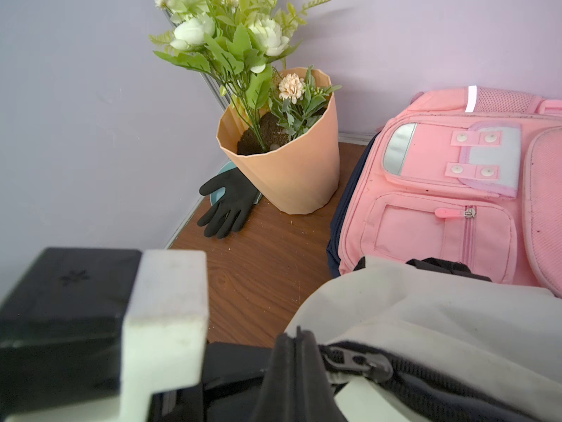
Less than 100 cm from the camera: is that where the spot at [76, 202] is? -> Yes.
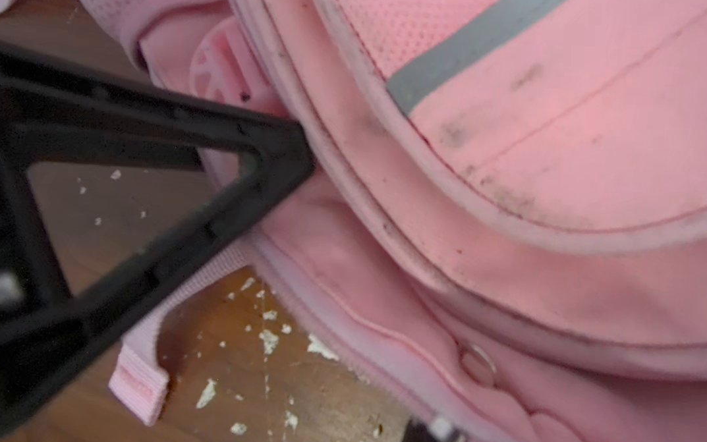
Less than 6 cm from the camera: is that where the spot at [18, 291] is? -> No.
